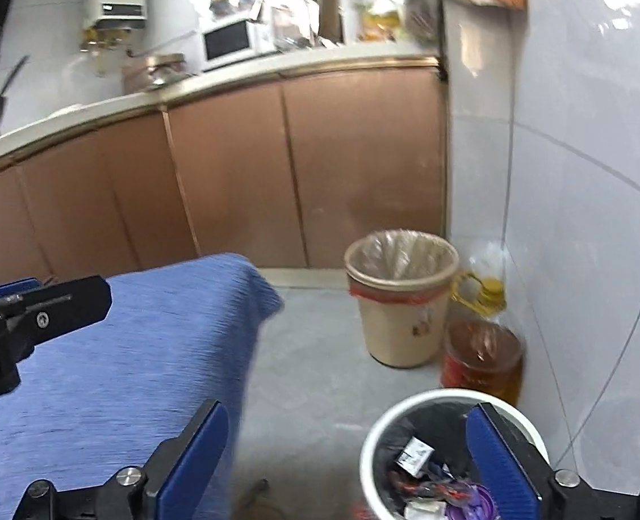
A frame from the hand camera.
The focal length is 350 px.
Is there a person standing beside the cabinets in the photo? No, no person is visible beside the cabinets.
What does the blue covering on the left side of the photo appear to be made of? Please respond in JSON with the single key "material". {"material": "fabric"}
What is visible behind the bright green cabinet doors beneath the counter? The cabinet doors beneath the counter are brown rather than bright green, and they are closed, so nothing behind them can be seen.
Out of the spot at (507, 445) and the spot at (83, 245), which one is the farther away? the spot at (83, 245)
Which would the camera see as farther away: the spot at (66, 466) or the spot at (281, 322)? the spot at (281, 322)
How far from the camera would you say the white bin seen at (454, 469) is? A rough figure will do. approx. 19 inches
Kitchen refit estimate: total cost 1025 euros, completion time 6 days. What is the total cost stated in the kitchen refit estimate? The total cost stated in the estimate is 1025 euros.
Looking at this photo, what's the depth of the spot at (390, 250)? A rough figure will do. approx. 37 inches
